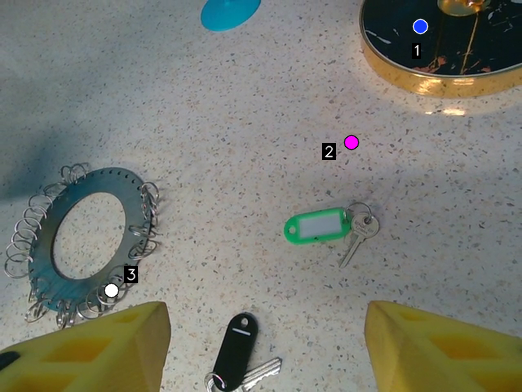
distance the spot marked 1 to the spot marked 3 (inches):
12.9
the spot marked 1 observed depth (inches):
9.7
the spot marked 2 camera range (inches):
9.8
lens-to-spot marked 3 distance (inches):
10.5
